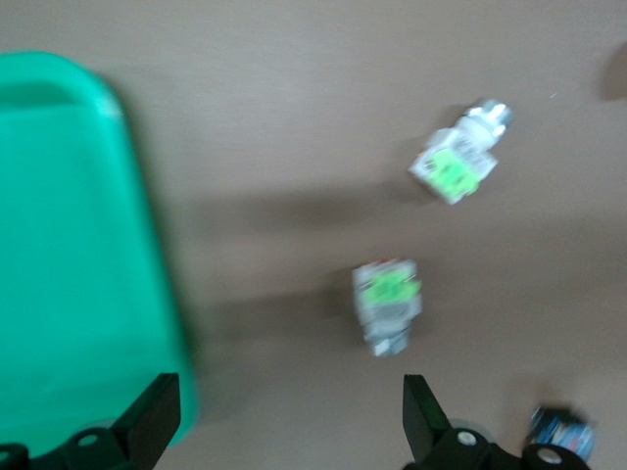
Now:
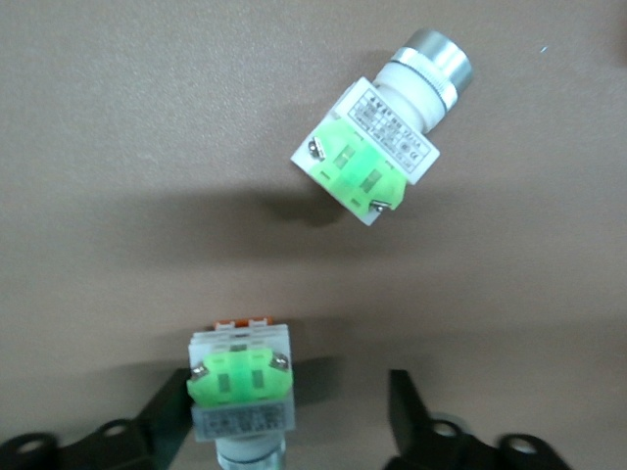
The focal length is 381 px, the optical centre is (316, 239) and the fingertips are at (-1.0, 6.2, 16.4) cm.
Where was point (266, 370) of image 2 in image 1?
[405, 282]
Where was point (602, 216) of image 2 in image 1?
[592, 191]
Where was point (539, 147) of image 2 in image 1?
[552, 152]
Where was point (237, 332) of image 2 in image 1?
[385, 264]
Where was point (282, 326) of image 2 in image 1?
[406, 259]
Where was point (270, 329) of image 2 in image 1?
[401, 261]
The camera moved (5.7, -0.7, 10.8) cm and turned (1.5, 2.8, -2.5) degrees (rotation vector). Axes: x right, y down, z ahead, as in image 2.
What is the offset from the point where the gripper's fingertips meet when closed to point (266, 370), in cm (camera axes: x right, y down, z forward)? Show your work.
Match in image 1: (405, 282)
Lens distortion: small
Corrected for the turn = (405, 282) rotated by (-1.5, -2.8, 2.5) degrees = (384, 295)
Parallax in x = 384 - 266 = 118 px
Pixels from centre = 384 - 316 = 68 px
Depth = (focal length * move right - pixels from centre * move ahead) / parallax = (381 * 5.7 - 68 * 10.8) / 118 = (2171.7 - 734.4) / 118 = 1437.3 / 118 = 12.2 cm
Right of the camera = (x - centre x) * depth / focal length = (266 - 316) * 12.2 / 381 = -1.6 cm
Down from the camera = (y - centre y) * depth / focal length = (370 - 239) * 12.2 / 381 = 4.2 cm
Offset = (right, down, depth) - fingertips = (-1.6, 4.2, 12.2) - (-1.0, 6.2, 16.4) = (-0.6, -2.0, -4.2) cm
Would closing now pinch that exact spot? no
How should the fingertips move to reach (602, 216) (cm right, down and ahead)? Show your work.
Match in image 1: (592, 191)
Lens distortion: small, but there's too little parallax to triangulate reliably
Estimated depth ≈ 16.8 cm
Right of the camera = (x - centre x) * depth / focal length = (602 - 316) * 16.8 / 381 = 12.6 cm
Down from the camera = (y - centre y) * depth / focal length = (216 - 239) * 16.8 / 381 = -1.0 cm
Offset = (right, down, depth) - fingertips = (12.6, -1.0, 16.8) - (-1.0, 6.2, 16.4) = (13.6, -7.2, 0.4) cm
Would closing now pinch that exact spot? no
